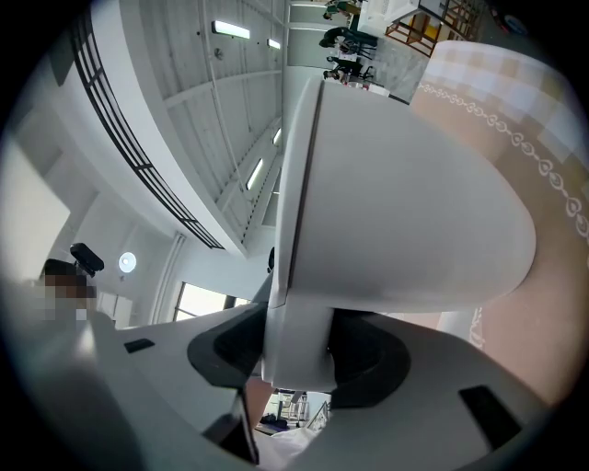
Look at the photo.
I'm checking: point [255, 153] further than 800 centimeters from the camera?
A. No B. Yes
A
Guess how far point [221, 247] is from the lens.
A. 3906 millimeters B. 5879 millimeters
A
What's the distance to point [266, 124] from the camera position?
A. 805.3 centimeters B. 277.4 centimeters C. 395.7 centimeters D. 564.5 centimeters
C
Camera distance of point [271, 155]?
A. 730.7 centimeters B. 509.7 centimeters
B
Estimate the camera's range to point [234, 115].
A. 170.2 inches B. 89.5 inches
B
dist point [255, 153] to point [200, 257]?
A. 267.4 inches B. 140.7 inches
B
